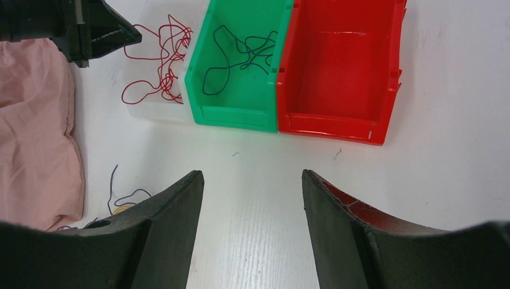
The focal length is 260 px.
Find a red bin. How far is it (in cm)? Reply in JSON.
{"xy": [338, 73], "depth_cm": 35.1}
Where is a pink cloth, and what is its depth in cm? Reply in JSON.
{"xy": [41, 171], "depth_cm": 46.1}
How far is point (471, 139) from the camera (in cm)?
28.2
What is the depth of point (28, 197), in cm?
45.5
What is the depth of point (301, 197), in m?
0.319
